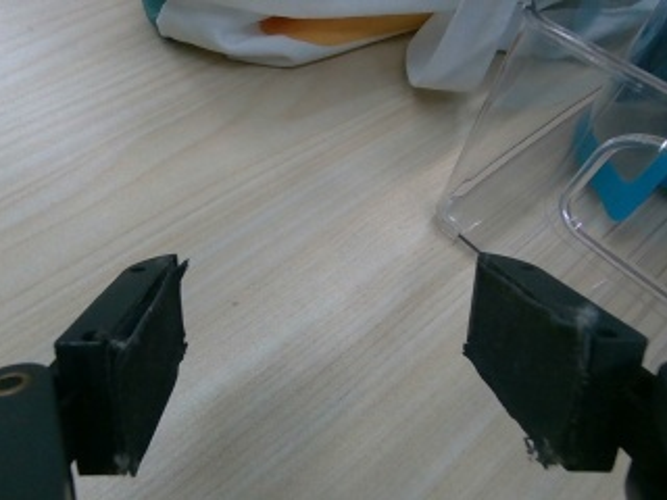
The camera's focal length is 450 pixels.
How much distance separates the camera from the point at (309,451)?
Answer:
About 0.124 m.
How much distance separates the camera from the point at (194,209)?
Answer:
About 0.163 m.
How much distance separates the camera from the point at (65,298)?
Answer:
About 0.137 m.
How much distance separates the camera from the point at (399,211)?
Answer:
About 0.173 m.
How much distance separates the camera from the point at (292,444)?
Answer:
About 0.124 m.
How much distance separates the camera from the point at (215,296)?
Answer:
About 0.144 m.
